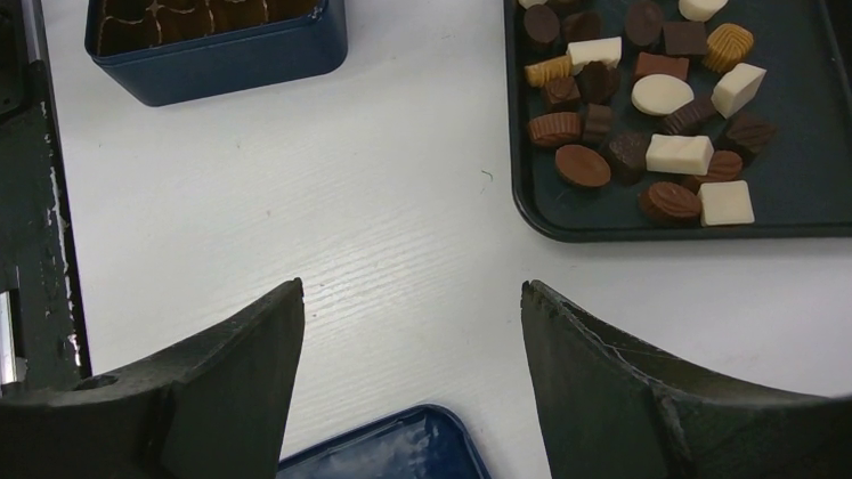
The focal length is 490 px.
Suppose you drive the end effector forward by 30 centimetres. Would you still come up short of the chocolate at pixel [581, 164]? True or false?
false
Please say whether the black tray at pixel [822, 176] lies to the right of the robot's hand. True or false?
true
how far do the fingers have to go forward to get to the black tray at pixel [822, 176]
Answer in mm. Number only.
144
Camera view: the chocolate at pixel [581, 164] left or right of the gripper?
right
